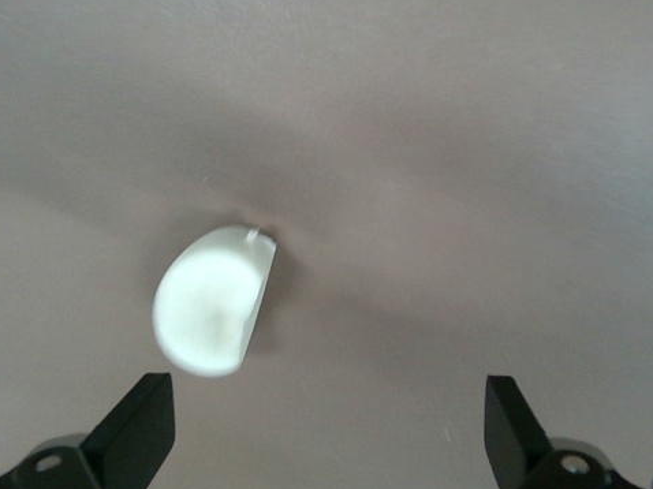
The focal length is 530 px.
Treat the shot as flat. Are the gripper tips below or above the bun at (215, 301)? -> The gripper tips appear below the bun at (215, 301) in the shot.
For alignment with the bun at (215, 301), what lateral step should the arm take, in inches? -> 2.0 in left or so.
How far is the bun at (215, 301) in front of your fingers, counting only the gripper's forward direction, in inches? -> The bun at (215, 301): 2.4 in.
